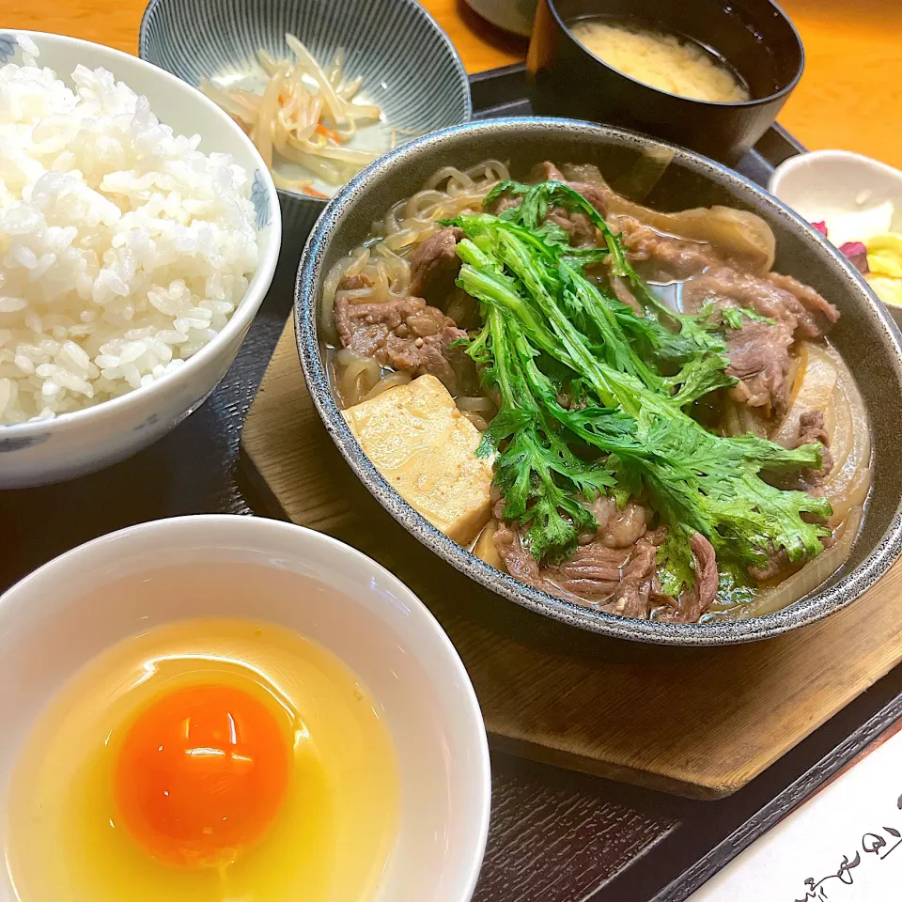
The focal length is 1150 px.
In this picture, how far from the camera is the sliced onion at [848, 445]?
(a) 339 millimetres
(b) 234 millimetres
(a) 339 millimetres
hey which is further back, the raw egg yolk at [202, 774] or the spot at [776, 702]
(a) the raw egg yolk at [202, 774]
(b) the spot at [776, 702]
(b) the spot at [776, 702]
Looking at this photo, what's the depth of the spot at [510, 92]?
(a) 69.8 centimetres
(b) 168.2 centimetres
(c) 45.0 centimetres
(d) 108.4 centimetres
(c) 45.0 centimetres
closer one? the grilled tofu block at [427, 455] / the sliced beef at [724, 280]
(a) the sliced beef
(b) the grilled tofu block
(b) the grilled tofu block
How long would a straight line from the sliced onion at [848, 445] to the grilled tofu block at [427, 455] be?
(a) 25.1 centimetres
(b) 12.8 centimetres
(b) 12.8 centimetres
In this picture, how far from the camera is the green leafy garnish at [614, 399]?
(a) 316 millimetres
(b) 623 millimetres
(a) 316 millimetres
